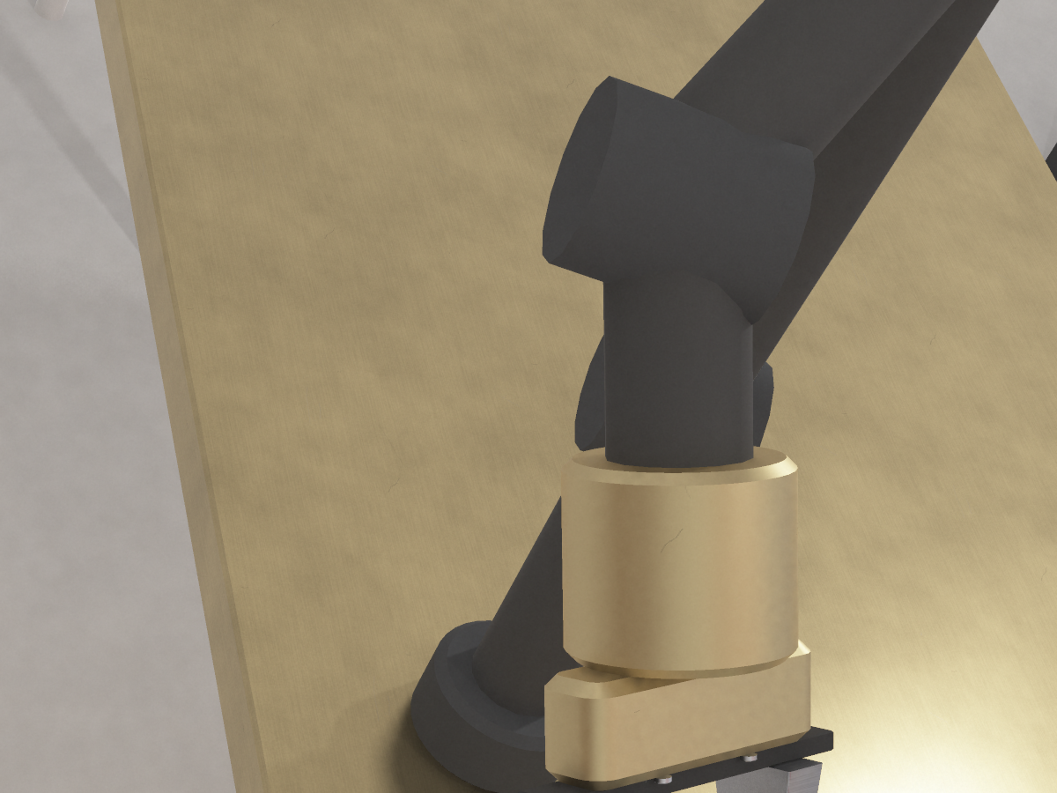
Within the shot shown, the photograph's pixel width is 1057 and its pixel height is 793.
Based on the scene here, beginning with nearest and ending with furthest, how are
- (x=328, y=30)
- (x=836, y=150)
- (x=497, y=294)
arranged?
1. (x=836, y=150)
2. (x=497, y=294)
3. (x=328, y=30)

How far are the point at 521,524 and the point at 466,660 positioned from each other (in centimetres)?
14.4

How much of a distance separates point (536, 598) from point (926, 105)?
27.2cm

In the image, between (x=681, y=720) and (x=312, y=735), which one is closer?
(x=681, y=720)

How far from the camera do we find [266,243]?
1.34 m

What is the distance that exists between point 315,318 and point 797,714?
56.7cm

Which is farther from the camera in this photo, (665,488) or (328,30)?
(328,30)

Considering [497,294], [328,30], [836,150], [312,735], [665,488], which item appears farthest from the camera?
[328,30]

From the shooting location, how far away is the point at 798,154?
2.476ft

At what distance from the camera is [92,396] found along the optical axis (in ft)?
7.52

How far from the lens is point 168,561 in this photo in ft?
7.16

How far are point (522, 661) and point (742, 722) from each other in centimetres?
32.8

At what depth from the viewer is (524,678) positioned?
1105mm

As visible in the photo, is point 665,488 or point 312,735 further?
point 312,735

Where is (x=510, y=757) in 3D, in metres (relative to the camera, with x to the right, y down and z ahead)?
(-0.007, 0.144, 1.111)

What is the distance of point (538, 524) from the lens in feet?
4.16

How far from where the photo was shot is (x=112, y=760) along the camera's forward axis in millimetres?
2008

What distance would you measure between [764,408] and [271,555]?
0.852ft

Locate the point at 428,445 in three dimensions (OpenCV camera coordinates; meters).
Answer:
(-0.046, 0.022, 1.279)

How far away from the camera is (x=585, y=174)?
2.452ft

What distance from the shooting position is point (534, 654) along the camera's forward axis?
1.10 metres

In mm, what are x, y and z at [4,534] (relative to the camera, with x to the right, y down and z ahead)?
(-401, 106, 2135)

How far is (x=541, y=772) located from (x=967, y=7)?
386 mm
